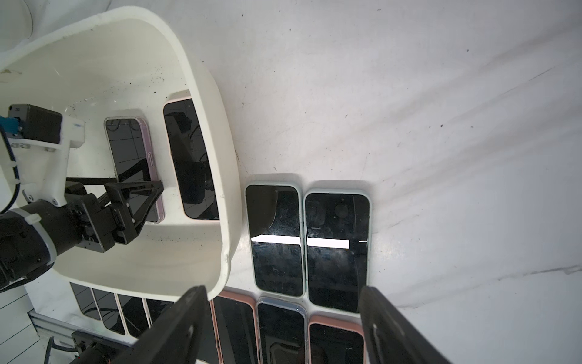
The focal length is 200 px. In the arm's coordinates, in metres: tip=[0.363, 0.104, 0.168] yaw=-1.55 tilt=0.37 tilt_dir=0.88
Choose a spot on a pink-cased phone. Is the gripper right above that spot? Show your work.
Pink-cased phone: at (322, 320)
Spot straight below the gripper: (321, 201)
Gap right in the image ≈ 0.008 m
Gap up in the image ≈ -0.156 m
Image right, in the arm's axes = (cos(yaw), sin(yaw)) = (cos(-1.55), sin(-1.55)) = (0.021, -1.000)
Image up, in the arm's axes = (-sin(yaw), cos(yaw)) = (1.000, 0.021)
Move = gap right × image right + gap up × image up = 0.008 × (0.021, -1.000) + (-0.156) × (1.000, 0.021) = (-0.156, -0.011) m
Goal = tip + move = (0.363, 0.104) + (-0.156, -0.011) = (0.207, 0.093) m
Distance to move = √((-0.156)² + (-0.011)²) = 0.156 m
Lined up (within 0.02 m)? 0.156 ≥ 0.02, so no
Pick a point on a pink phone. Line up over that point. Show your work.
Pink phone: at (233, 306)
Spot straight below the gripper: (321, 201)
Gap right in the image ≈ -0.126 m
Gap up in the image ≈ -0.169 m
Image right, in the arm's axes = (cos(yaw), sin(yaw)) = (cos(-1.55), sin(-1.55)) = (0.021, -1.000)
Image up, in the arm's axes = (-sin(yaw), cos(yaw)) = (1.000, 0.021)
Move = gap right × image right + gap up × image up = -0.126 × (0.021, -1.000) + (-0.169) × (1.000, 0.021) = (-0.172, 0.122) m
Goal = tip + move = (0.363, 0.104) + (-0.172, 0.122) = (0.191, 0.226) m
Distance to move = √((-0.172)² + 0.122²) = 0.211 m
Lined up before the move (within 0.02 m)? 0.211 ≥ 0.02, so no
